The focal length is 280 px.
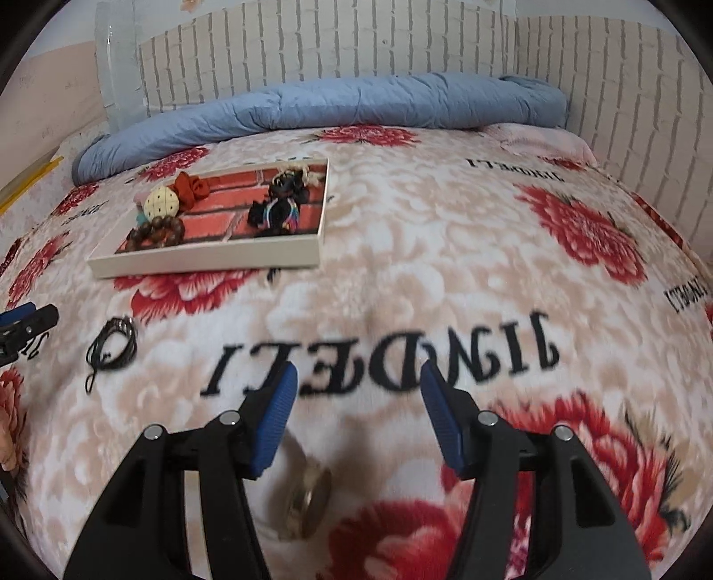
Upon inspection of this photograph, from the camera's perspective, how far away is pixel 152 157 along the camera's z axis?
26.74 inches

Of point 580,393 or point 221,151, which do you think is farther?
point 221,151

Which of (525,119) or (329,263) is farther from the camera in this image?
(525,119)

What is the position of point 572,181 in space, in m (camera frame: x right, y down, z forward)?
(0.550, -0.283, 0.498)

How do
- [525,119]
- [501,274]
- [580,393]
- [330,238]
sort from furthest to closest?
[525,119] > [330,238] > [501,274] > [580,393]

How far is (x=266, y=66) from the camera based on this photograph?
2.811 feet

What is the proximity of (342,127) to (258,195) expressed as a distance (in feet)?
1.623

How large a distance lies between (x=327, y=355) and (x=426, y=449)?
0.095m

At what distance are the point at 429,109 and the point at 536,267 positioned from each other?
678mm

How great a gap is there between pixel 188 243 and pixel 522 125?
0.946 m

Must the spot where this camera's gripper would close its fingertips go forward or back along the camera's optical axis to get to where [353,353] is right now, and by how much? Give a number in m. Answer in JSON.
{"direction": "forward", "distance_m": 0.065}

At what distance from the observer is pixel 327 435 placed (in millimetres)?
149

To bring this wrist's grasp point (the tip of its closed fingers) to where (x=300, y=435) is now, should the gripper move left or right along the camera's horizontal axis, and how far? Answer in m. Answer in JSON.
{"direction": "left", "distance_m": 0.036}

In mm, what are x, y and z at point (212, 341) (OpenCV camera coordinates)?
(-119, 40, 202)

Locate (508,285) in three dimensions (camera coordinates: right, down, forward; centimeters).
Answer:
(14.6, -0.7, 23.8)

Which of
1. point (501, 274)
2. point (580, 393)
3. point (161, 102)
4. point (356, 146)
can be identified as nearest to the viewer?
point (580, 393)

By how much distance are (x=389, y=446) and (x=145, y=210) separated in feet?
1.425

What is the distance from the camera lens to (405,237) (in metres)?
0.293

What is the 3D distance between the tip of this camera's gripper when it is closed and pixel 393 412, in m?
0.053

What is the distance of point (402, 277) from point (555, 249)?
0.223 meters

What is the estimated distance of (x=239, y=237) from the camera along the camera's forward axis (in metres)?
0.301

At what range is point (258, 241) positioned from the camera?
24.1cm

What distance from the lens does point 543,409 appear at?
0.145 metres

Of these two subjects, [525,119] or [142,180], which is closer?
[142,180]

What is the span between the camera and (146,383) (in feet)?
0.545

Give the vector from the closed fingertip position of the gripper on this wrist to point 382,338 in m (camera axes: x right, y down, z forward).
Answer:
(0.018, -0.003, 0.071)

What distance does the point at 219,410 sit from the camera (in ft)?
0.516
